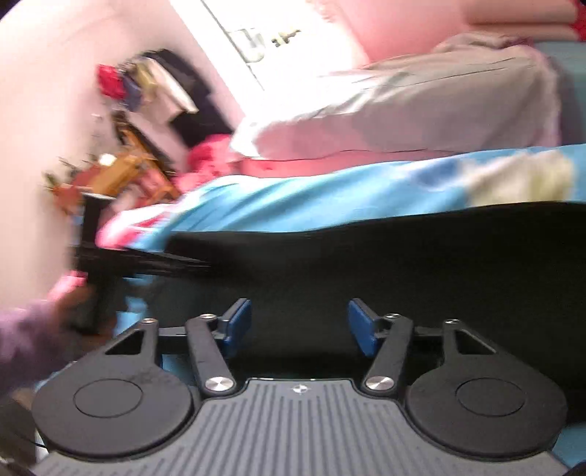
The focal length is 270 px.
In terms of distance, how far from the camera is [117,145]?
5.288ft

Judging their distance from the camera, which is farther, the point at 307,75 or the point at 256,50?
the point at 256,50

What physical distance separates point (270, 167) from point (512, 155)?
84.9 centimetres

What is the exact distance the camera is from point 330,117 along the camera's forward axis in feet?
2.36

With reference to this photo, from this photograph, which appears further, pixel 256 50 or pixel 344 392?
pixel 256 50

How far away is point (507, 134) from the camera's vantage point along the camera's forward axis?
1.479ft

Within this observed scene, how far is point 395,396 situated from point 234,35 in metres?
2.38

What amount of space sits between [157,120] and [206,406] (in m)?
2.27

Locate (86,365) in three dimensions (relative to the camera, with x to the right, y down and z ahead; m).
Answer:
(-0.057, 0.034, 0.050)

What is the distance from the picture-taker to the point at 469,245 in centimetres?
14.3

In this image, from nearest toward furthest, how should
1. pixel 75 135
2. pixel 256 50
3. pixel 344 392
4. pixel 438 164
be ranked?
pixel 344 392, pixel 438 164, pixel 75 135, pixel 256 50

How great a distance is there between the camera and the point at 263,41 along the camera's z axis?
1867 millimetres

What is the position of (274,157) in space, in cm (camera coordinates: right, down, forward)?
(-8.5, -27.5, 92.4)

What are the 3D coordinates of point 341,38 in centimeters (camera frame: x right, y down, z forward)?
(21.0, -99.5, 110.6)

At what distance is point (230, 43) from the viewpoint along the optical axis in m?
1.67

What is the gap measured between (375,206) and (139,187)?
188.7 centimetres

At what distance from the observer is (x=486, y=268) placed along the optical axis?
0.14 m

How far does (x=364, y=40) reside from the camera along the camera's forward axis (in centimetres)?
103.8

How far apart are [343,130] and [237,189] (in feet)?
1.27

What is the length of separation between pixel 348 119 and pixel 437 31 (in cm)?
68.0

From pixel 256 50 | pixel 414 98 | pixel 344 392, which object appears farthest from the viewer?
pixel 256 50

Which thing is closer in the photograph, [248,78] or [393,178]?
[393,178]

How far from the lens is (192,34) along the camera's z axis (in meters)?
1.44
